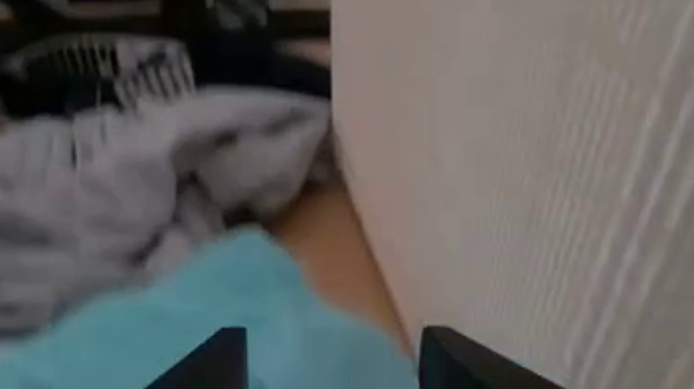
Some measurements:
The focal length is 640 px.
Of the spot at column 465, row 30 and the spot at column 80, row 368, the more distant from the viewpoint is the spot at column 465, row 30.
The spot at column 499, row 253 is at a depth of 19.4 cm.
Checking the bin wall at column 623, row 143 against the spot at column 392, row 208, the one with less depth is the bin wall at column 623, row 143.
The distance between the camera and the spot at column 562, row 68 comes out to 15.3 cm.
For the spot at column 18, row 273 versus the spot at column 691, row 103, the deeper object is the spot at column 18, row 273.
